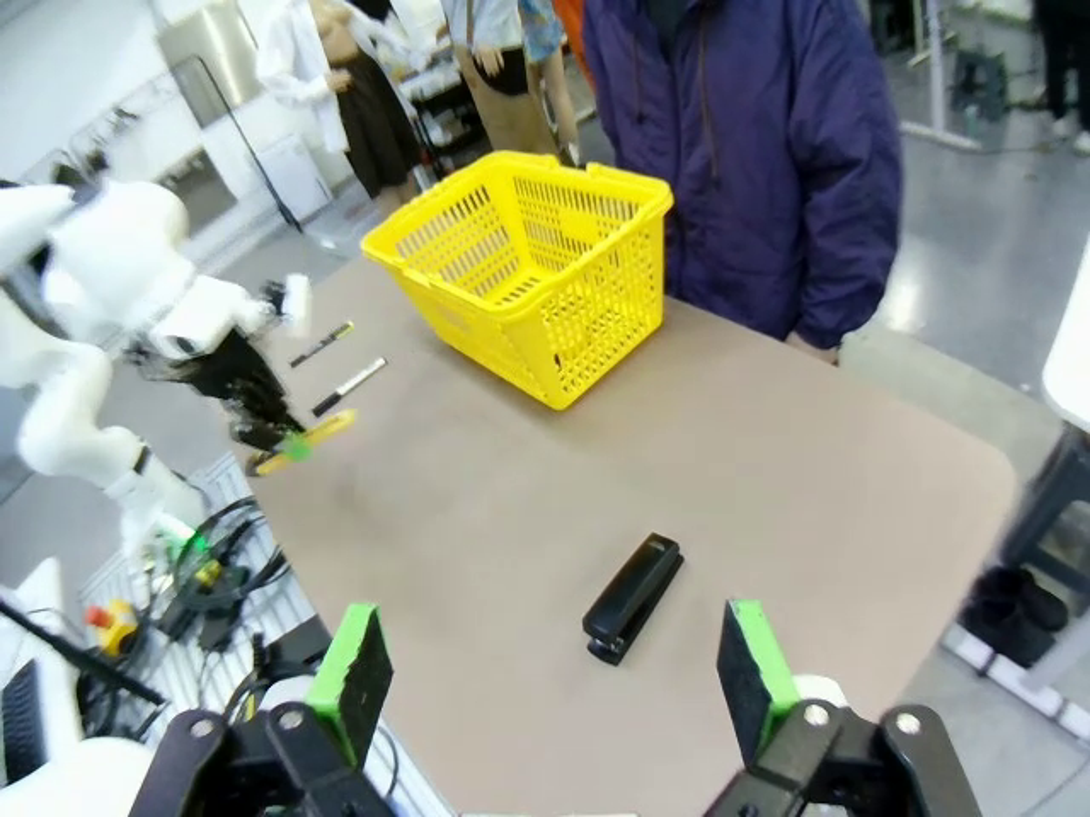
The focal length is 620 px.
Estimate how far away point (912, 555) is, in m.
0.479
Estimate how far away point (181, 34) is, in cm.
296.7
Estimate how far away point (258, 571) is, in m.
0.901
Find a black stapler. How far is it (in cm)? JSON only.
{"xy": [615, 620], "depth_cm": 49.1}
